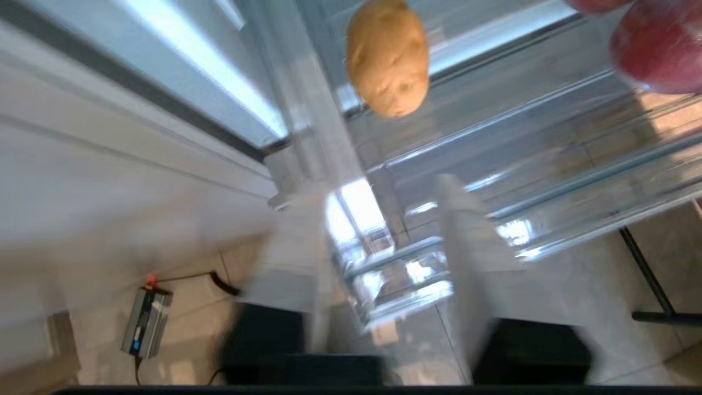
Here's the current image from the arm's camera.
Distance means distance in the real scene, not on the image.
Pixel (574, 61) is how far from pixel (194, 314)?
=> ~125.4 cm
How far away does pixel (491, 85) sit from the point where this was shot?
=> ~36.6 cm
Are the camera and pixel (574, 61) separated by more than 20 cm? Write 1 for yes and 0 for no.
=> 1
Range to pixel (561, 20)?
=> ~35.1 cm
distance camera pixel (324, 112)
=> ~27.9 cm
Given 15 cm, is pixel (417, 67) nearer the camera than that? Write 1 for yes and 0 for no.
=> 0
